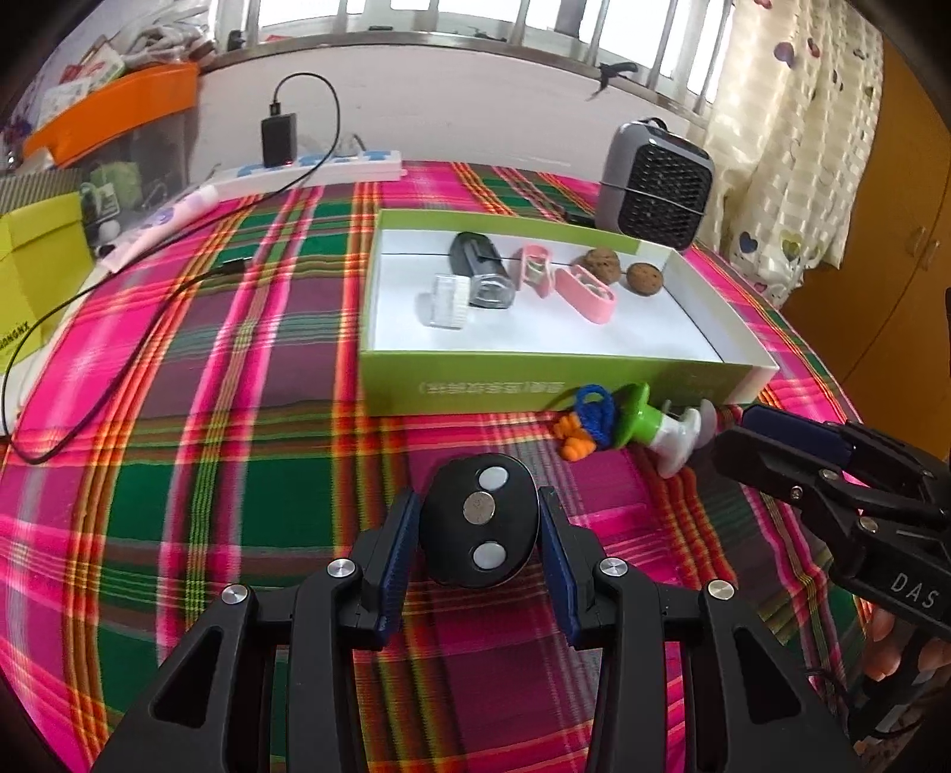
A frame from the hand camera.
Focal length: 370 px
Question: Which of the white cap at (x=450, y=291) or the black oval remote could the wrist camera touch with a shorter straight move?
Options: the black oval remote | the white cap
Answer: the black oval remote

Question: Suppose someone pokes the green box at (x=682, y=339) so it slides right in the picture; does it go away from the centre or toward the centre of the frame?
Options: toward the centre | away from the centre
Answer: away from the centre

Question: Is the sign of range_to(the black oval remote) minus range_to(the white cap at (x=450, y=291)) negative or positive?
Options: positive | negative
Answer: negative

